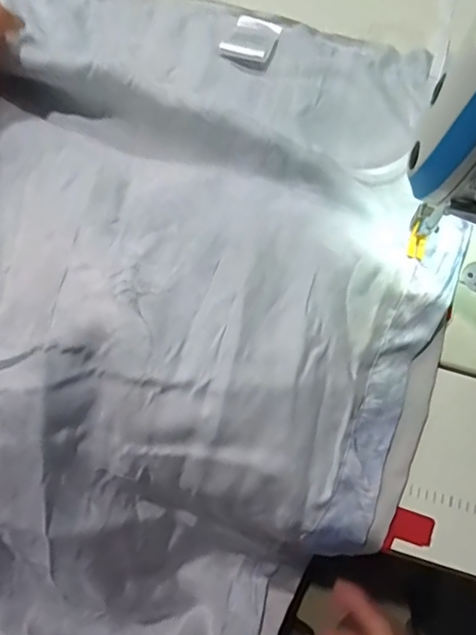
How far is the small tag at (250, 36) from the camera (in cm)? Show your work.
Edges: (220, 42), (269, 58)
Actual size ≈ 4.4 cm
Apparent size = √((269 − 220)² + (58 − 42)²) = 52 px
Focal length ≈ 500 px
Distance from the camera = focal length × actual size / apparent size = 500 × 4.4 / 52 = 42.3 cm
